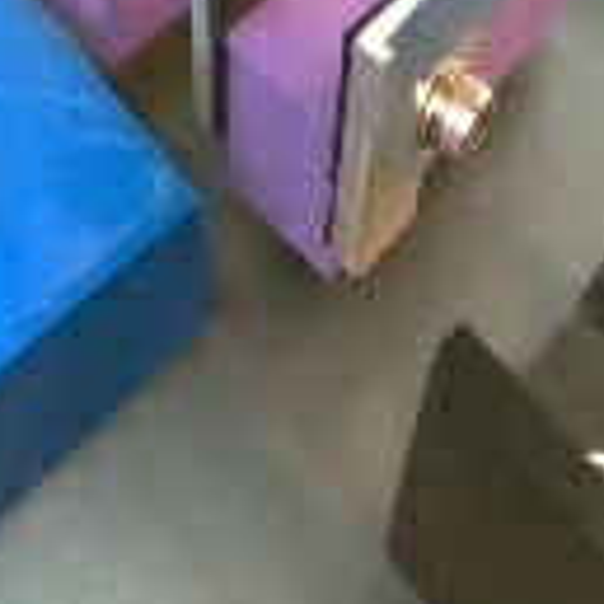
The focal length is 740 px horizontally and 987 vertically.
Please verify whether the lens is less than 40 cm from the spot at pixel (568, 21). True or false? True
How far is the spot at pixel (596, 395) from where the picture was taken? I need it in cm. Around 14.9 cm
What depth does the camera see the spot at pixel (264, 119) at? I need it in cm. Around 15.7 cm
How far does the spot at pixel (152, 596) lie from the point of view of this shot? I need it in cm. Around 13.2 cm
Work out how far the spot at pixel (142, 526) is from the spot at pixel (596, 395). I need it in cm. Around 9.1 cm
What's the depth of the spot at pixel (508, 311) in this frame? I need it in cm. Around 16.6 cm
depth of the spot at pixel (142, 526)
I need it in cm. Around 13.8 cm
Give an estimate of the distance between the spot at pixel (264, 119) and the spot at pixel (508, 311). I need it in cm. Around 6.3 cm
